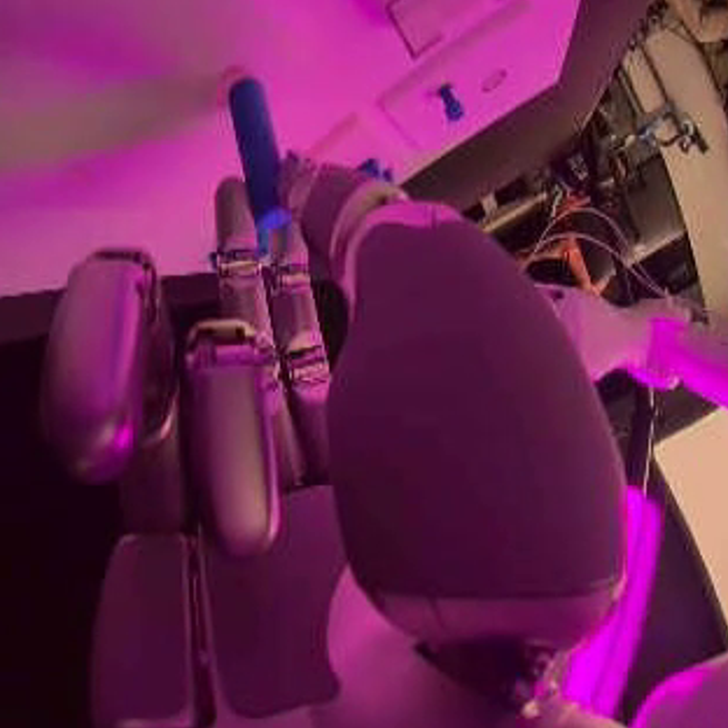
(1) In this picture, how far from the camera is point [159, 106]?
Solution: 3.9 inches.
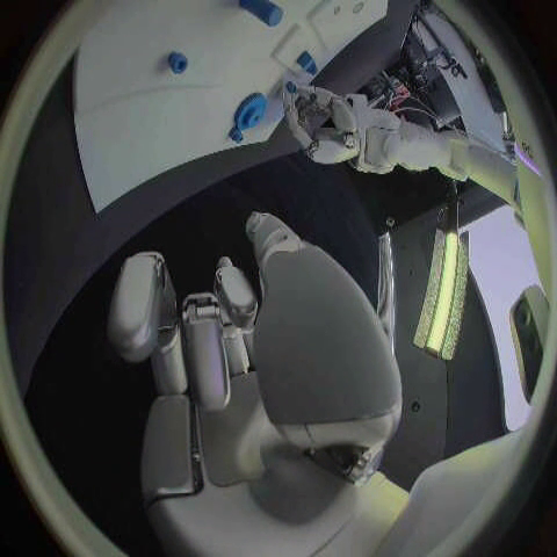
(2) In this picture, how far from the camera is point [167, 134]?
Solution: 5.1 inches.
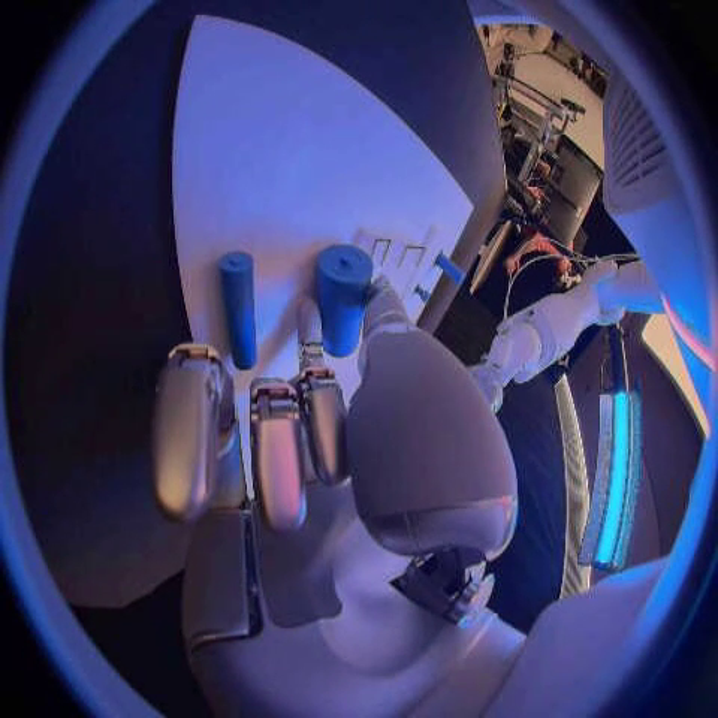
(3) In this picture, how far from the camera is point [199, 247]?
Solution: 2.5 inches.
